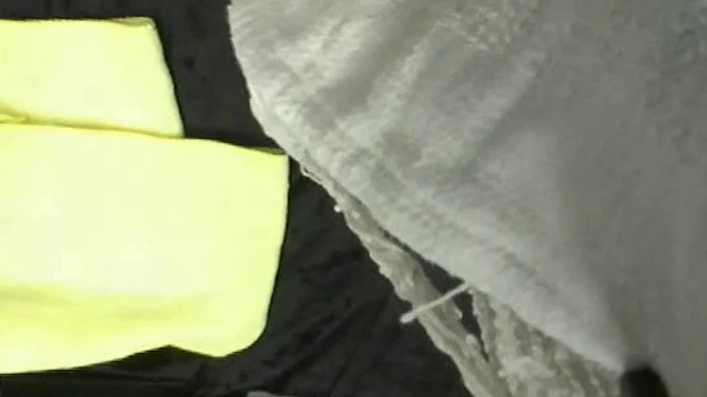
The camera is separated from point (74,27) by 0.499 metres.
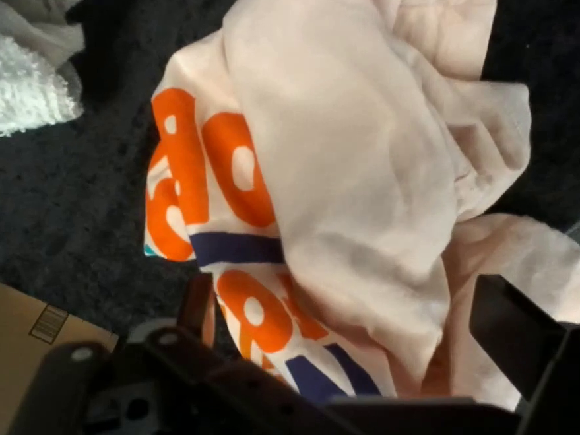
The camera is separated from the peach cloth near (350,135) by 0.184 metres.
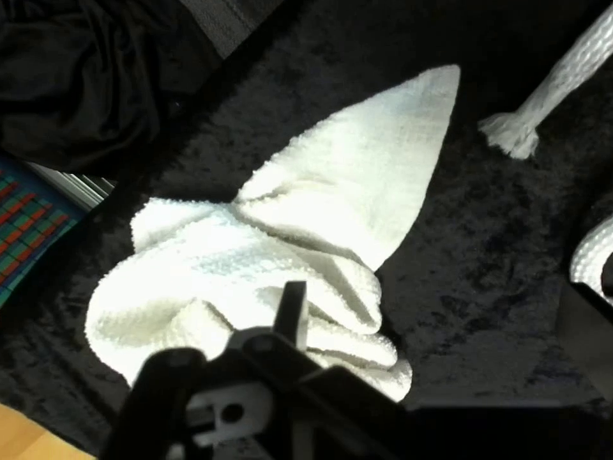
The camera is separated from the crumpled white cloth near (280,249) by 0.224 metres.
